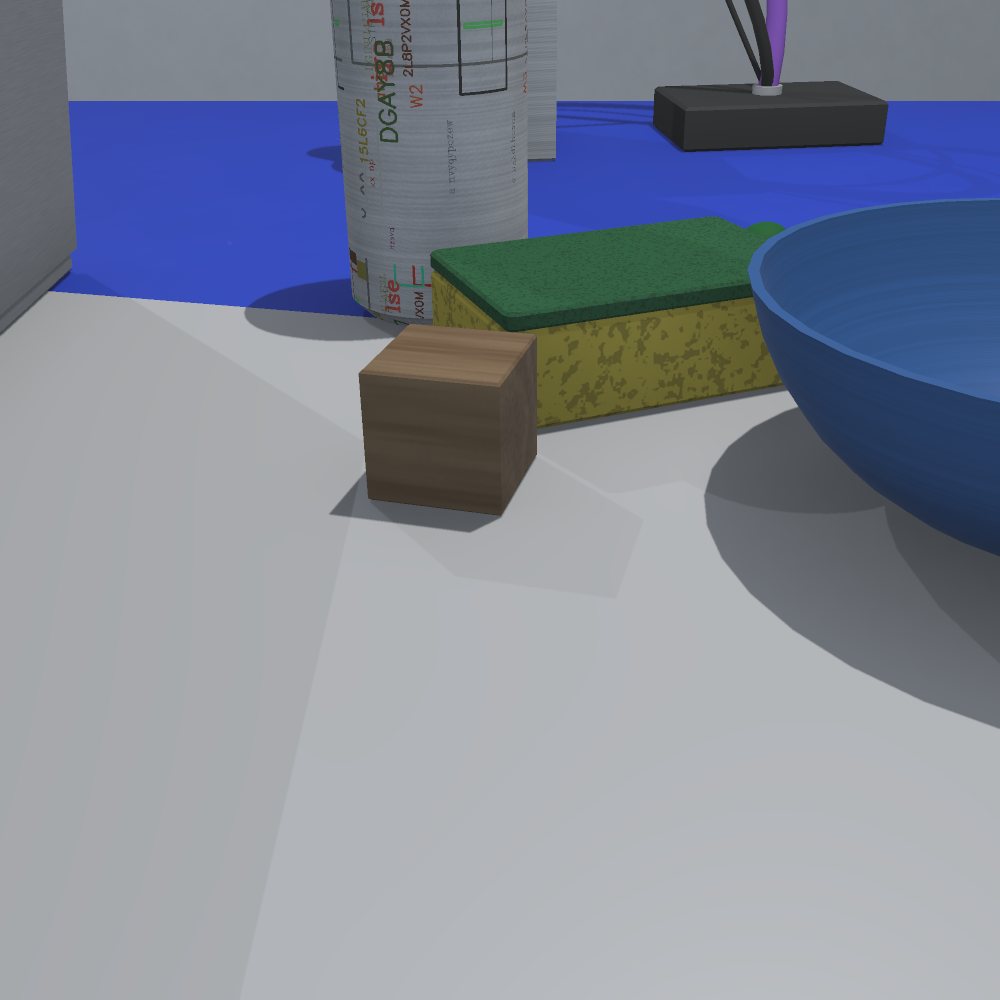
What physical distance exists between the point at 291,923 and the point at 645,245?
0.902 feet

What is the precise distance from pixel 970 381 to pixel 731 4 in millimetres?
470

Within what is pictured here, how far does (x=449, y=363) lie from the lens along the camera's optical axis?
0.307 m

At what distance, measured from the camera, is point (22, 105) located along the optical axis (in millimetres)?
440

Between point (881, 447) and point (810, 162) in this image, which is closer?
point (881, 447)

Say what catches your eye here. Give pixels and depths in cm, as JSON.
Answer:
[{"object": "sponge", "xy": [617, 313], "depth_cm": 35.2}]

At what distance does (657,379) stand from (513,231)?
0.103 metres

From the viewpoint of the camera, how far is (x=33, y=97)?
1.478 feet

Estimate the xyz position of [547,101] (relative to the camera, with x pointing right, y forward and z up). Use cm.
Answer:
(2.8, 69.2, 23.7)

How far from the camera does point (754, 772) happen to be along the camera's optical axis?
8.74 inches

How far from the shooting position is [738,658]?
10.01 inches

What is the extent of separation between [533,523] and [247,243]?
0.308 metres

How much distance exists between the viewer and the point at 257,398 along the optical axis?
15.21 inches

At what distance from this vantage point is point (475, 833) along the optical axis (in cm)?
20.9

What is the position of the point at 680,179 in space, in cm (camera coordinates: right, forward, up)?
(10.3, 66.2, 18.2)

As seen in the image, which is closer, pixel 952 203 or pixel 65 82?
pixel 952 203

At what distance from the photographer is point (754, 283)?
293mm

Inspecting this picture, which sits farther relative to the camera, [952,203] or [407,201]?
[407,201]
